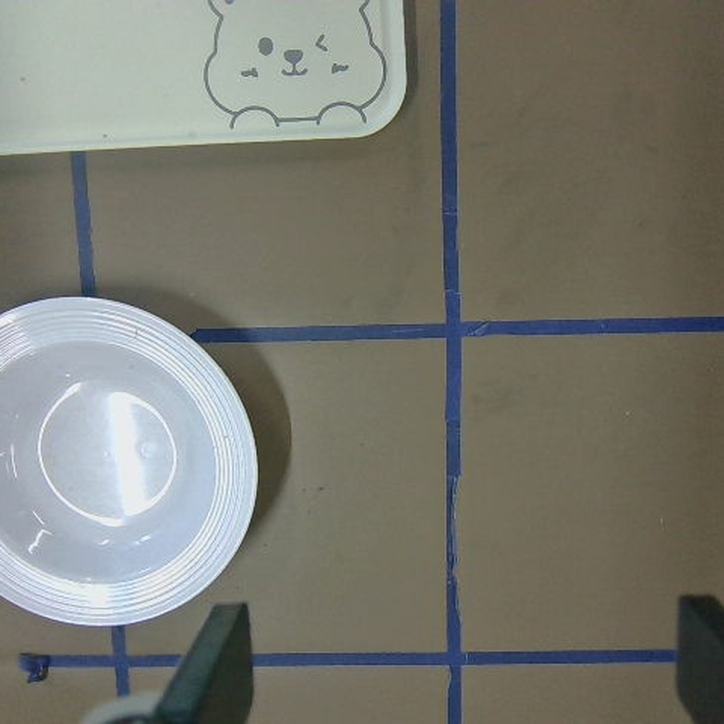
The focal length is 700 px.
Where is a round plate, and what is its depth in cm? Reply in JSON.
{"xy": [91, 456], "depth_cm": 48.7}
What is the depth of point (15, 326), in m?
0.448
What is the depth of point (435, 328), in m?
0.475
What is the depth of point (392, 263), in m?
0.469
